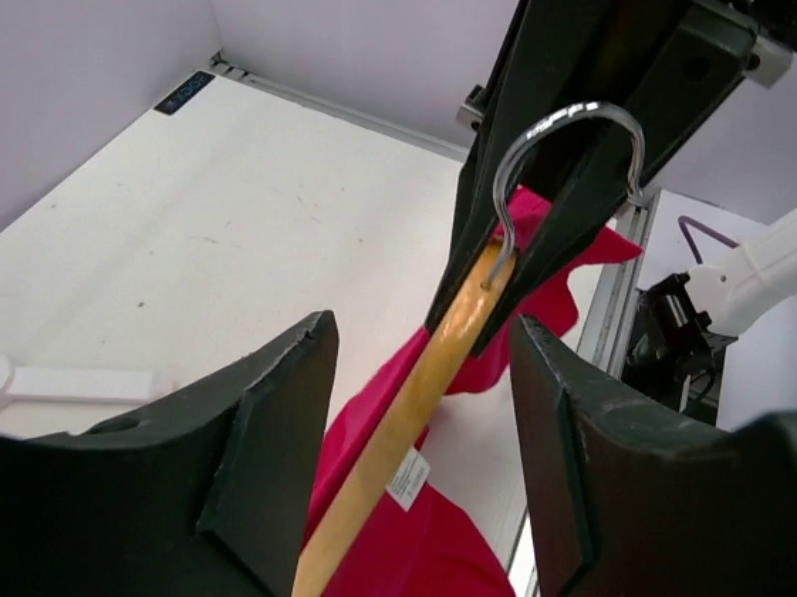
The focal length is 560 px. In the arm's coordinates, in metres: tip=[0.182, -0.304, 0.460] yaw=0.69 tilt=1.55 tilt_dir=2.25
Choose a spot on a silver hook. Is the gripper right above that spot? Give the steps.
Silver hook: at (588, 110)
Going straight down, the gripper lands at: (415, 366)
Offset right in the image ≈ 0.047 m
Offset up in the image ≈ 0.060 m
Image right, in the arm's axes = (cos(yaw), sin(yaw)) = (cos(0.69), sin(0.69)) = (0.771, 0.637)
Image up, in the arm's axes = (-sin(yaw), cos(yaw)) = (-0.637, 0.771)
Move = offset right × image right + offset up × image up = 0.047 × (0.771, 0.637) + 0.060 × (-0.637, 0.771) = (-0.002, 0.076) m
Target = tip + move = (0.182, -0.304) + (-0.002, 0.076) = (0.180, -0.228) m
Distance to move = √((-0.002)² + 0.076²) = 0.076 m
Lined up (within 0.02 m)? 0.076 ≥ 0.02, so no
